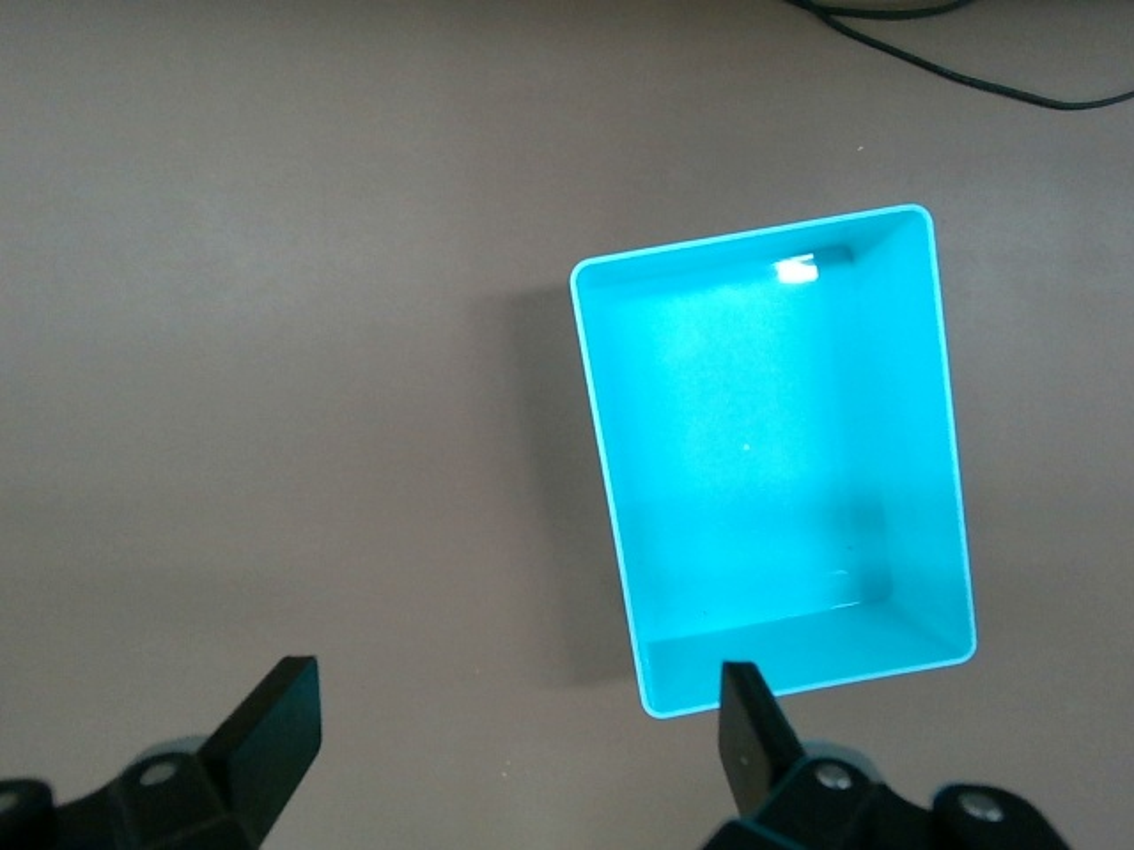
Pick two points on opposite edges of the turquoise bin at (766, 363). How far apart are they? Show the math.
Real span ~ 25.3 cm
Opposite edges: (607, 491), (953, 432)
Span in pixels = sqrt((953 - 607)**2 + (491 - 432)**2) = 351 px
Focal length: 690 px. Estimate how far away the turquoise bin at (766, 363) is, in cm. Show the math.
Depth = focal length * real span / span in pixels = 690 * 25.3 / 351 = 49.7 cm
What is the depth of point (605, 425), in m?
0.553
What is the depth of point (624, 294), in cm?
54.2
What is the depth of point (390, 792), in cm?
58.6
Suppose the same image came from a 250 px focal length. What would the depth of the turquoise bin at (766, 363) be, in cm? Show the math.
Depth = focal length * real span / span in pixels = 250 * 25.3 / 351 = 18.0 cm
